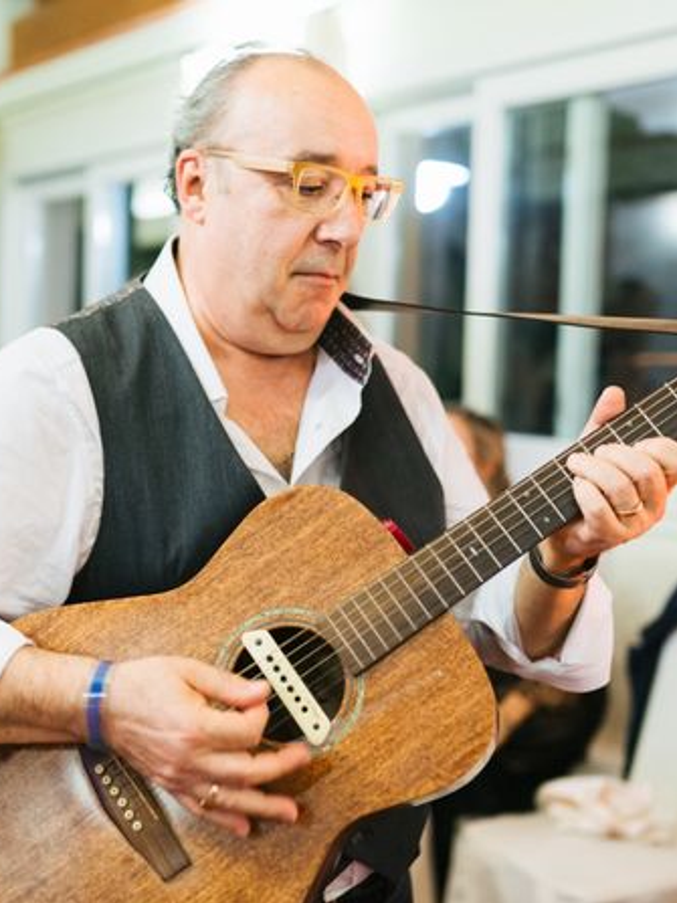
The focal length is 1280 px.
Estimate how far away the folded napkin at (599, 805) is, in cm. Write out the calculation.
Edges: (537, 793), (676, 821)
Actual size ≈ 31.1 cm
Apparent size = √((676 - 537)² + (821 - 793)²) = 142 px
Depth = focal length · actual size / apparent size = 1280 · 31.1 / 142 = 280.3 cm
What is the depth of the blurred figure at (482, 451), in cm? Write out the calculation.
Edges: (452, 404), (497, 495)
Actual size ≈ 27.5 cm
Apparent size = √((497 - 452)² + (495 - 404)²) = 102 px
Depth = focal length · actual size / apparent size = 1280 · 27.5 / 102 = 345.1 cm
